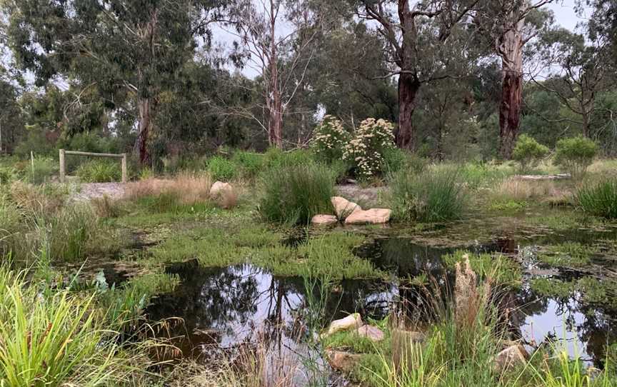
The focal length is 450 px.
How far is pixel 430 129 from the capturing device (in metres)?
28.6

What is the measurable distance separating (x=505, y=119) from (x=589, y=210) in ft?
42.0

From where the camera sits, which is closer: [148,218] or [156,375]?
[156,375]

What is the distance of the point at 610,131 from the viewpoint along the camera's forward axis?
23375 millimetres

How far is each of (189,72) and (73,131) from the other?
467 centimetres

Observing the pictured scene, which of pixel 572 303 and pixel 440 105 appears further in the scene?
pixel 440 105

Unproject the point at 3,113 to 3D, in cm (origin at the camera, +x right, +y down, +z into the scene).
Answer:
(-1821, -475, 2659)

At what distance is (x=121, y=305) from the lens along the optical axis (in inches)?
114

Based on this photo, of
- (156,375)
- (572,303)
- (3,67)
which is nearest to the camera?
(156,375)

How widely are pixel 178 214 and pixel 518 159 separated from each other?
11939 millimetres

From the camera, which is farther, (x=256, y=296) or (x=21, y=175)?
(x=21, y=175)

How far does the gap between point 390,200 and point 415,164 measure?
4024 mm

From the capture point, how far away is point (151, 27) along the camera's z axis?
15.7 meters

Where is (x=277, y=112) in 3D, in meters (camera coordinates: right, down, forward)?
(-1.50, -3.90, 21.48)

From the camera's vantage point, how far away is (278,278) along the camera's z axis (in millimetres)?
4324

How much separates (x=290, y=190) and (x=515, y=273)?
3.86 metres

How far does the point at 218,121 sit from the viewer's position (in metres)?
18.7

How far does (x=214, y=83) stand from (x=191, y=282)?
1551 cm

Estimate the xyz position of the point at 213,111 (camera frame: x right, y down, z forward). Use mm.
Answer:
(-3968, -3404, 18562)

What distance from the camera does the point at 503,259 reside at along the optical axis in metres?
4.50

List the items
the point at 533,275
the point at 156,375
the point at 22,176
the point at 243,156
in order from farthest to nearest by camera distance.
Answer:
the point at 243,156, the point at 22,176, the point at 533,275, the point at 156,375

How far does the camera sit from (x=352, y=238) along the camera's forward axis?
19.1 ft

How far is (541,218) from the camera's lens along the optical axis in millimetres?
7129
